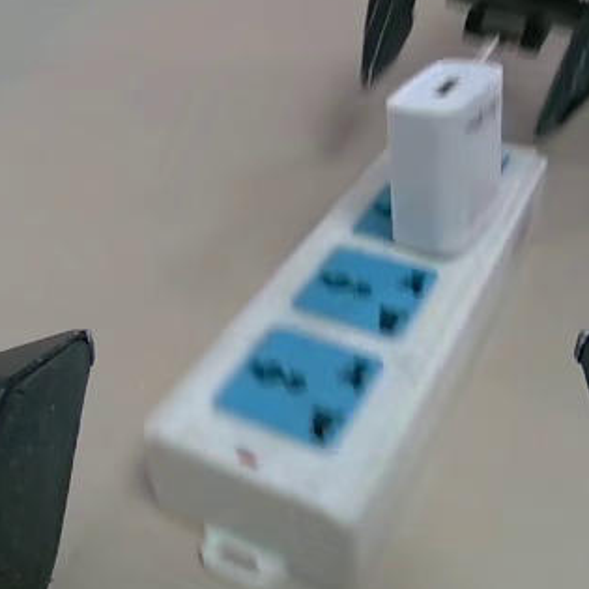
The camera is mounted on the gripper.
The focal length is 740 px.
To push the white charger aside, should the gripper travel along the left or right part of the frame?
Right.

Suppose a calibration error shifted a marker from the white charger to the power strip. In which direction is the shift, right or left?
Left.

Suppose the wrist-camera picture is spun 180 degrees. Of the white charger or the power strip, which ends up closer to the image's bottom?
The white charger.

